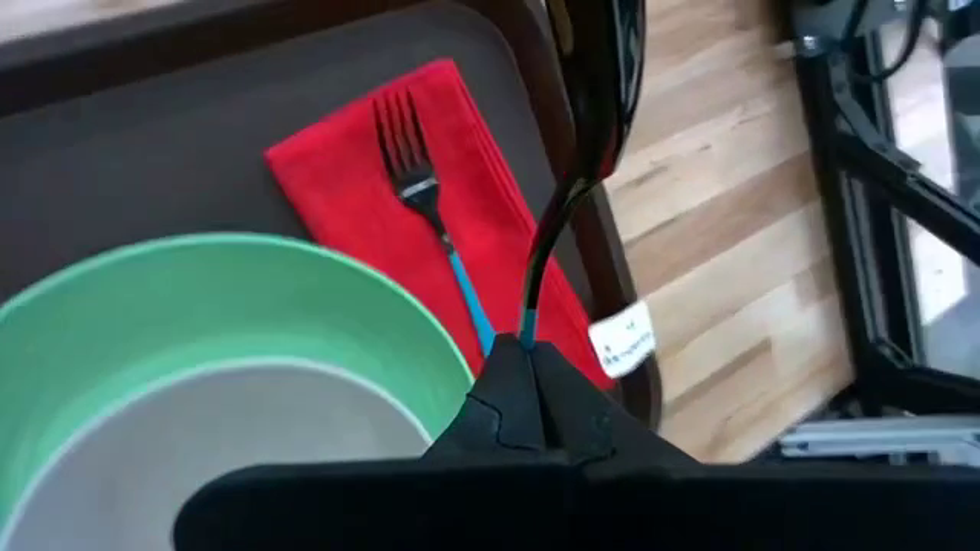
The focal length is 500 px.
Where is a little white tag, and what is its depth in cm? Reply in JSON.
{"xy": [620, 335], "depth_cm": 32.0}
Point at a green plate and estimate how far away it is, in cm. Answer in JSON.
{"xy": [175, 305], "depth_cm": 23.1}
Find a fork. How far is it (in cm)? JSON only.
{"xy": [403, 147], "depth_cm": 27.2}
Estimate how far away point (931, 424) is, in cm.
39.7
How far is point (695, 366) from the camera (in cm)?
38.6
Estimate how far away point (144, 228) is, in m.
0.237
